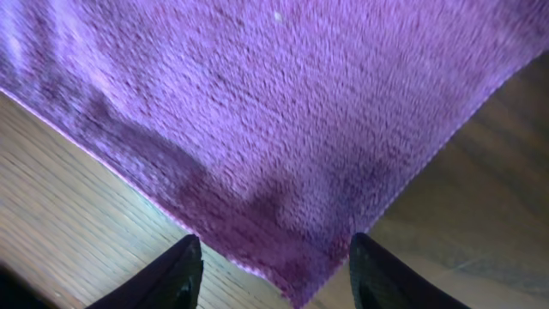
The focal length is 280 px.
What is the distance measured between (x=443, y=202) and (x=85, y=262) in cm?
18.6

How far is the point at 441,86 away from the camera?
0.09 m

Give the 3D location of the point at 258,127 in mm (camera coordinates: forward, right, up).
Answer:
(110, -5, 10)

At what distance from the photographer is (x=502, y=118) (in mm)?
92

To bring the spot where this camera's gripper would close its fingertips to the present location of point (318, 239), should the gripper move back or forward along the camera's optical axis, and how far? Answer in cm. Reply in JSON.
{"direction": "forward", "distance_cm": 2.2}

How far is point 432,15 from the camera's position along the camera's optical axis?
87 mm

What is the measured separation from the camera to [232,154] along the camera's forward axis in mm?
115

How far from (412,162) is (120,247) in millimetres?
150

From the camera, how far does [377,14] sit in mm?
91

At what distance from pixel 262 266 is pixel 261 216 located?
2.2 centimetres

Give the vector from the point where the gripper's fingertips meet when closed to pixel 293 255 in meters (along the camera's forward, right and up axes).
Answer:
(0.025, 0.010, -0.009)

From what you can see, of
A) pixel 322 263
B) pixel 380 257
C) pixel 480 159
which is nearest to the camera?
pixel 380 257

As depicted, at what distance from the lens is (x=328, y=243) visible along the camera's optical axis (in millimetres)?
116

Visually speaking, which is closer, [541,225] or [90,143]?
[541,225]

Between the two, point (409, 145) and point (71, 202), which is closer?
point (409, 145)

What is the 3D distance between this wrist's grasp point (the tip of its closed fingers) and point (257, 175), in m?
0.03

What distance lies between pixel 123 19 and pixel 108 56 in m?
0.02

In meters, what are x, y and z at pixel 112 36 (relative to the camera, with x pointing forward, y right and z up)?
(0.116, -0.067, 0.049)

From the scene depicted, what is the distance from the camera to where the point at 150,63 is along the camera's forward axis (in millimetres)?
115

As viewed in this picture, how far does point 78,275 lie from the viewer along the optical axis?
16.4cm

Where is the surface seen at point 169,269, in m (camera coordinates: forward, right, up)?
(0.069, -0.025, -0.029)

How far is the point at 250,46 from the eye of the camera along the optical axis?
0.10 meters

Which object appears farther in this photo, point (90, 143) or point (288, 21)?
point (90, 143)

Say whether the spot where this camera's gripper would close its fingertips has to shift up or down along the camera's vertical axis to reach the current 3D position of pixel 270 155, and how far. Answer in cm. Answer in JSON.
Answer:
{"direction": "up", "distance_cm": 3.4}

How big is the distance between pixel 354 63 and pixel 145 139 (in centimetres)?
9.3

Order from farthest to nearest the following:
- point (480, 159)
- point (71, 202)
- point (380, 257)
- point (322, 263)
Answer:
point (71, 202) > point (322, 263) > point (480, 159) > point (380, 257)
